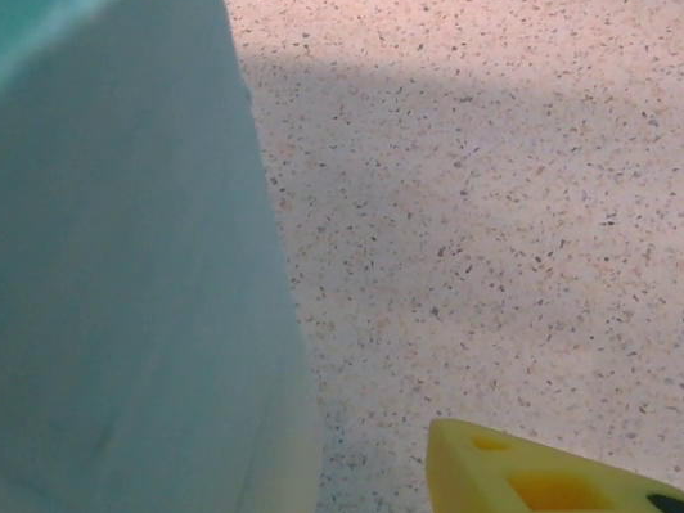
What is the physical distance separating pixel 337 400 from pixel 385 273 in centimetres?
6.7

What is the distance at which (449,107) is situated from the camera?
0.292 m

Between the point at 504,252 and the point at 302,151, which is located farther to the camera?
the point at 302,151

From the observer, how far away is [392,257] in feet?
0.849

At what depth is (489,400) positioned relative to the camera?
0.759 feet

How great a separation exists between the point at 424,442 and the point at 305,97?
0.201m

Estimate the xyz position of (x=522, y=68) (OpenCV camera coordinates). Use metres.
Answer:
(0.106, -0.111, 0.300)

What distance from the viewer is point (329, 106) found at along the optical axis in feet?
0.969

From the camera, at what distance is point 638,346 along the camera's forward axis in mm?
238

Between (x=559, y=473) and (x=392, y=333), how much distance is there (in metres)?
0.173

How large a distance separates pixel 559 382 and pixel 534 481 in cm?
17.8

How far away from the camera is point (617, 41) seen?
305 mm

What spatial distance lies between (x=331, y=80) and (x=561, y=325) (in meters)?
0.187

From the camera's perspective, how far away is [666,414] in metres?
0.227

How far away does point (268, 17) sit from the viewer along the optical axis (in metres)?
0.323

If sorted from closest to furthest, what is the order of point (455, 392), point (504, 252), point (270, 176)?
point (455, 392)
point (504, 252)
point (270, 176)

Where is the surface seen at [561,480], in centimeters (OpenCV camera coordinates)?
(3.1, 3.2, 7.2)

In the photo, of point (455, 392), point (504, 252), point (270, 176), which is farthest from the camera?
point (270, 176)

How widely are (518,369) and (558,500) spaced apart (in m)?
0.171

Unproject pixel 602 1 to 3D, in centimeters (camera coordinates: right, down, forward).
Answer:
(16.1, -15.8, 31.7)

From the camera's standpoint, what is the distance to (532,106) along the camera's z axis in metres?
0.290

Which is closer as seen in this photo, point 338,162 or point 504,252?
point 504,252
